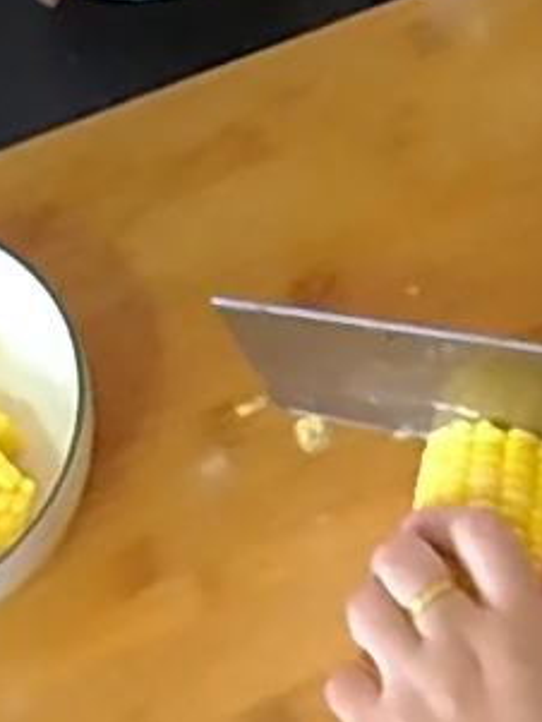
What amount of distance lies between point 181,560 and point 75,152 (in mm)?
182

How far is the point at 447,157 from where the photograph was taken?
1.860 ft

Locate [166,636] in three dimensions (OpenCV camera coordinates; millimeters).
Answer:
(-37, 99, 489)

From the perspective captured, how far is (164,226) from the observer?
0.554m

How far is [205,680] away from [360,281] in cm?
16.4

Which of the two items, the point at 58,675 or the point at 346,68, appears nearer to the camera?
the point at 58,675

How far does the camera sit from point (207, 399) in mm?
526

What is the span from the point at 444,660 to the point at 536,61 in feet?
0.950

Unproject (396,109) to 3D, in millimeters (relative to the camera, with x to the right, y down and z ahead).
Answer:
(54, -107, 571)

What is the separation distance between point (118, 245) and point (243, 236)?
0.167 ft

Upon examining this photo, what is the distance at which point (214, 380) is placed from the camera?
52.8 centimetres

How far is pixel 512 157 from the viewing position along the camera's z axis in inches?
22.22

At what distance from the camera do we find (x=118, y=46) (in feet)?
2.049

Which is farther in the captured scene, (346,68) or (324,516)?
(346,68)

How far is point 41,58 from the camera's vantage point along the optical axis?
2.032ft

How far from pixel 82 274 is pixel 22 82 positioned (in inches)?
4.67

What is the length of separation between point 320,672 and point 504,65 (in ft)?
0.892

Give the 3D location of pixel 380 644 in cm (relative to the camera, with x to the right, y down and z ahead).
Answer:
(3.3, 8.6, 40.9)

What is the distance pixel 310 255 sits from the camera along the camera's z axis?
1.773ft

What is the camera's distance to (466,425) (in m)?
0.459
